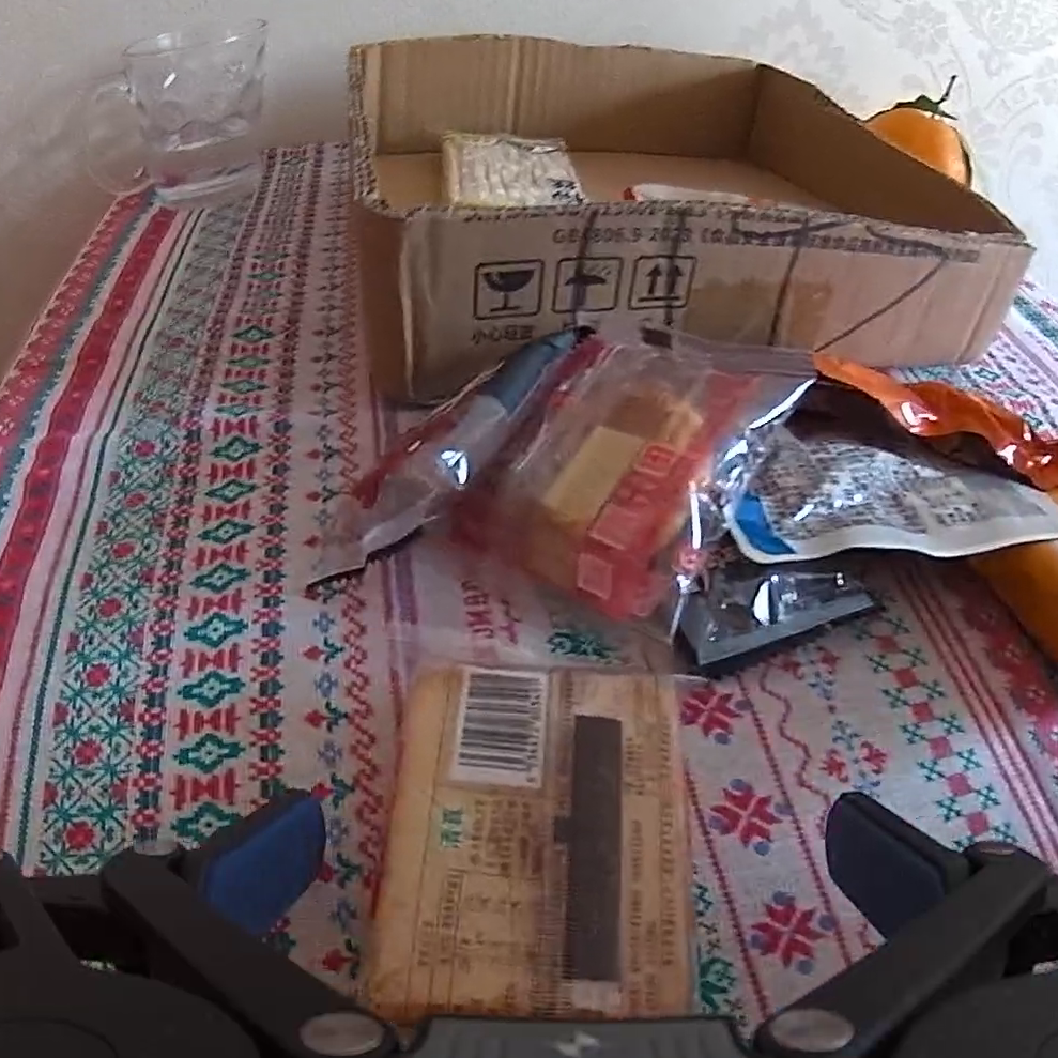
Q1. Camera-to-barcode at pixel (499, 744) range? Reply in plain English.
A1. The barcode at pixel (499, 744) has a depth from the camera of 153 mm.

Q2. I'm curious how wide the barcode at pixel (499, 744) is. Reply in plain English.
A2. Measured across, the barcode at pixel (499, 744) comes to 17 mm.

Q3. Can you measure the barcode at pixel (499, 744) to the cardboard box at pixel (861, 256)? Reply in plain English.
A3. A string stretched from the barcode at pixel (499, 744) to the cardboard box at pixel (861, 256) would measure 203 mm.

